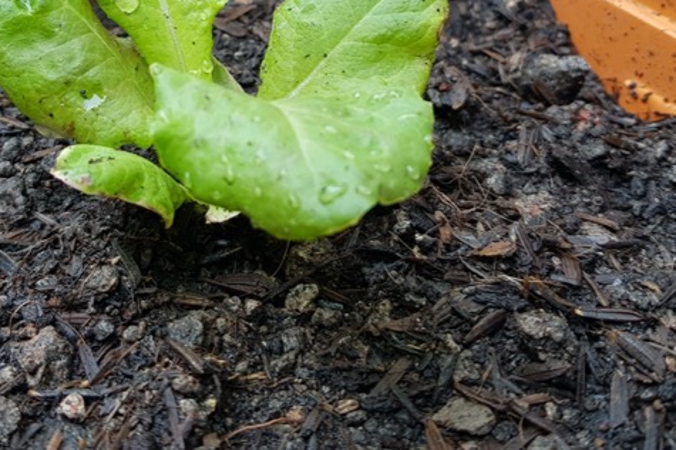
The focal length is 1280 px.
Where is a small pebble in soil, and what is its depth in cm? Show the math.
Location: (466, 416)
Opposite edges: (436, 413), (495, 422)
Span in the image = sqrt((495 - 436)**2 + (422 - 413)**2) = 60 px
Physical span ~ 1.2 cm
Distance = focal length * physical span / span in the image = 1280 * 1.2 / 60 = 25.6 cm
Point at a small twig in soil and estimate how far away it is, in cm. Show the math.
Location: (271, 423)
Opposite edges: (224, 436), (302, 415)
Span in the image = sqrt((302 - 224)**2 + (436 - 415)**2) = 81 px
Physical span ~ 1.6 cm
Distance = focal length * physical span / span in the image = 1280 * 1.6 / 81 = 25.3 cm
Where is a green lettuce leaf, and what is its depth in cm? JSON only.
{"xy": [318, 103], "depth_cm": 26.0}
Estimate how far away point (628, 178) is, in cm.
30.6
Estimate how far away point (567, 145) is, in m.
0.315
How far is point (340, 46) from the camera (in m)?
0.287
